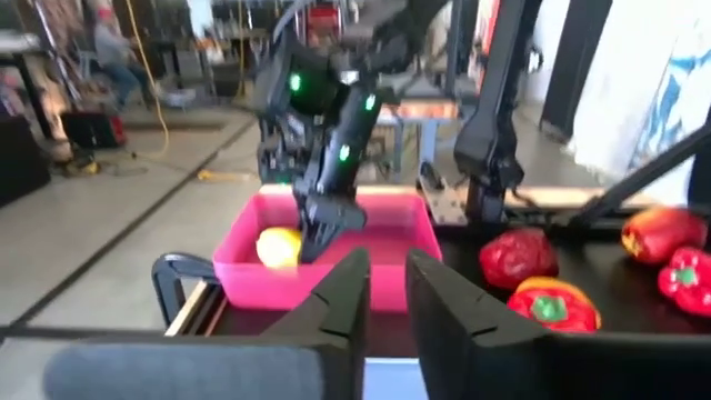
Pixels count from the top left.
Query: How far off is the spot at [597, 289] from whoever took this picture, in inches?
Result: 17.3
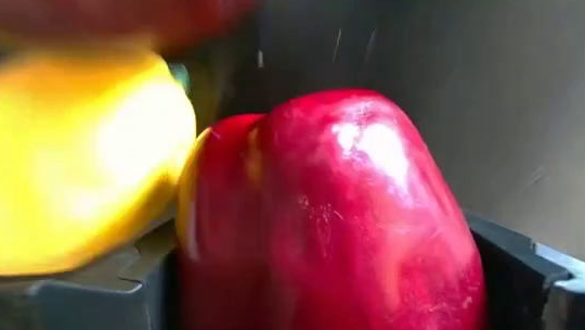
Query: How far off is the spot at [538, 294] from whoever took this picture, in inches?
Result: 2.5
